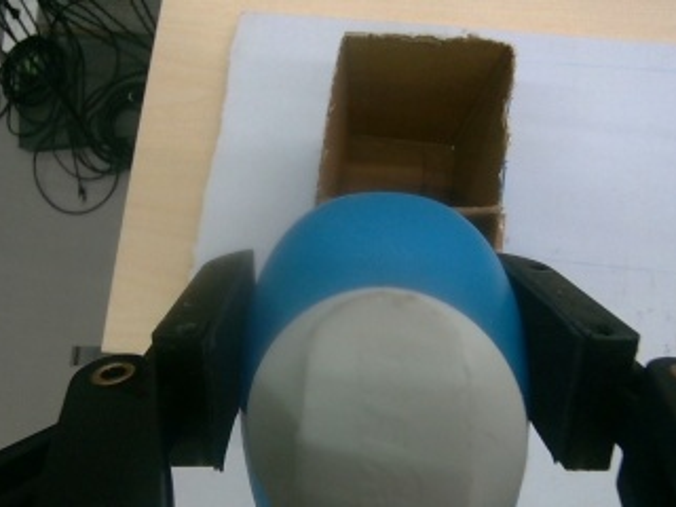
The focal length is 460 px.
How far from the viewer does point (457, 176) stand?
1.191 ft

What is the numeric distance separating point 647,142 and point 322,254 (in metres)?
0.437

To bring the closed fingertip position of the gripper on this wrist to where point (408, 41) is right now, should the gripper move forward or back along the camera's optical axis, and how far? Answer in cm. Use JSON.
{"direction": "forward", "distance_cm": 14.3}

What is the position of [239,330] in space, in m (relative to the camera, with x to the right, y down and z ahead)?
(-0.019, 0.015, 0.087)

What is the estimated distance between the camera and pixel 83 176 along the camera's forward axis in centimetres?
113.1

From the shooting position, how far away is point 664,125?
1.344ft

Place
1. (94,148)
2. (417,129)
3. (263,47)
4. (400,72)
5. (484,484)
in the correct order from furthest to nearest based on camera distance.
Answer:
(94,148)
(263,47)
(417,129)
(400,72)
(484,484)

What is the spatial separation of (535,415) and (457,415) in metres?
0.033

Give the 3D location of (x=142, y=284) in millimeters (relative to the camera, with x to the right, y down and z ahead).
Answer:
(-181, 29, 418)

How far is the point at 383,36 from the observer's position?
0.253 metres

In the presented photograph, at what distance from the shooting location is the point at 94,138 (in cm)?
109.2

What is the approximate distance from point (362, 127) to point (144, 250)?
0.228 meters

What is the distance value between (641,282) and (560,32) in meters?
0.235

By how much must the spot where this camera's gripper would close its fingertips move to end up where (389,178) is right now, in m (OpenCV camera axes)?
(0.036, -0.069, 0.273)

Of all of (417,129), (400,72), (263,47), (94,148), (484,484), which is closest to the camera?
(484,484)

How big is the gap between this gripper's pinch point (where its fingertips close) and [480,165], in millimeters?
200

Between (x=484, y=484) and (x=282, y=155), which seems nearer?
(x=484, y=484)

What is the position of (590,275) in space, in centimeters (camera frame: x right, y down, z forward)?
(21.9, 1.9, 40.1)

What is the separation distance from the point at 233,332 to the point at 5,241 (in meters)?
1.334

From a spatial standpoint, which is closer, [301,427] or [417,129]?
[301,427]

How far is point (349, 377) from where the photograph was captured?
63mm

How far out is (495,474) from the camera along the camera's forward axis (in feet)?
0.202

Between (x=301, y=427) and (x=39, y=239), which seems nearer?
(x=301, y=427)

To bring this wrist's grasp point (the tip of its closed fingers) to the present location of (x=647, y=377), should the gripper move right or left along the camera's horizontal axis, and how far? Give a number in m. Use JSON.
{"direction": "right", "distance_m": 0.039}

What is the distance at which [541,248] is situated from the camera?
0.403 meters

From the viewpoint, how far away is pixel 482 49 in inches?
9.93

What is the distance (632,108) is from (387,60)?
0.886 feet
